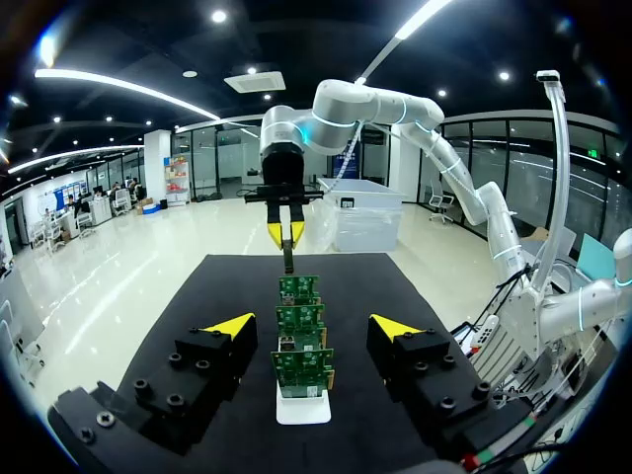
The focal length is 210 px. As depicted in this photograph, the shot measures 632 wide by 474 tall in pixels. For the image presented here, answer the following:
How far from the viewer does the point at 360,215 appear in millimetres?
2463

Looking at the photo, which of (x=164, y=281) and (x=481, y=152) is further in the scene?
(x=481, y=152)

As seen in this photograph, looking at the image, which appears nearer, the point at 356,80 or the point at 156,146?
the point at 356,80

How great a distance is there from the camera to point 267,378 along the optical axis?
0.292 m

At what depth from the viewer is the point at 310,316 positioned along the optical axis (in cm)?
27.2

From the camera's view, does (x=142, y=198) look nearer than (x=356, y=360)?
No

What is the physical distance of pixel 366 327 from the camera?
1.384ft

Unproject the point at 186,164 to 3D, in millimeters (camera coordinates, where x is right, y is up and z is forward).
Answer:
(-3749, 2168, 4767)

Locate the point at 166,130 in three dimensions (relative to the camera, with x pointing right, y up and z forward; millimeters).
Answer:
(-4505, 3264, 4305)

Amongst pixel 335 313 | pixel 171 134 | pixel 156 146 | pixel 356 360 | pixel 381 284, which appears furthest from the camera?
pixel 171 134

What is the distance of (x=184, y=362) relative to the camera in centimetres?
5.7

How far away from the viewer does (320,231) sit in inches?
123.30

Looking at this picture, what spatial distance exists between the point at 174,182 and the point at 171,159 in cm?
69.6

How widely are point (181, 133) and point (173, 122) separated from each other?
535 mm

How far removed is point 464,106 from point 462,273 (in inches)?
134.89

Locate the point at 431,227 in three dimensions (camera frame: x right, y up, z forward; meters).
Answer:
(2.411, 0.277, 3.968)

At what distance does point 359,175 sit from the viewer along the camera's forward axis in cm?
517.7

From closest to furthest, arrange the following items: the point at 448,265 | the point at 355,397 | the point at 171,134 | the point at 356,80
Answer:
the point at 355,397, the point at 448,265, the point at 356,80, the point at 171,134

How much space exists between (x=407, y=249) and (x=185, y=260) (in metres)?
3.111

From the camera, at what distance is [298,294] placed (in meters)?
0.337

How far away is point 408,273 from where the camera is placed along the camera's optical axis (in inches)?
89.34

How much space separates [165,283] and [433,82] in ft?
15.722

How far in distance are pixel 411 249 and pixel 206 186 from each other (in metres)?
5.465
